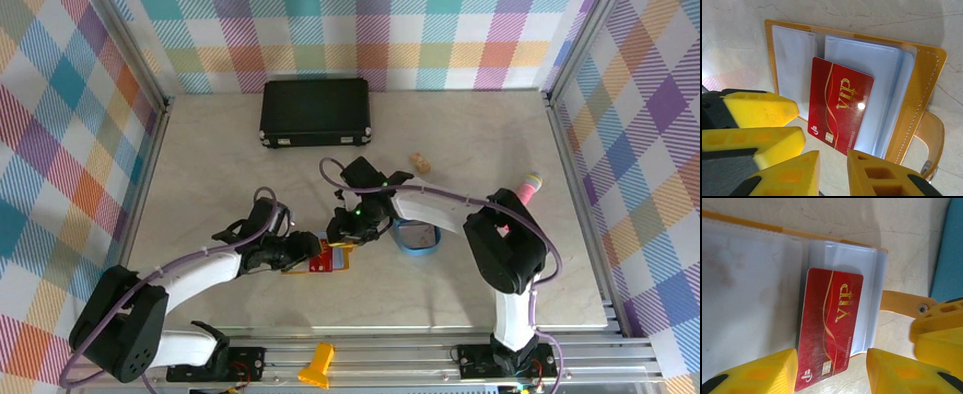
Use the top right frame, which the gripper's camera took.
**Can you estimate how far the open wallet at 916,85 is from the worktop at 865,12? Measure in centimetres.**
roughly 5.9 cm

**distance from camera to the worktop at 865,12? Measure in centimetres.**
roughly 10.7 cm

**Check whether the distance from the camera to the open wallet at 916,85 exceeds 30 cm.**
no

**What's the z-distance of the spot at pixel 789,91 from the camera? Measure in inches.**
roughly 7.0 in

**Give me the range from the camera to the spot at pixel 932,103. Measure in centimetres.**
roughly 10.2 cm

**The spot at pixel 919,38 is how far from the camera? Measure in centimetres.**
roughly 9.4 cm

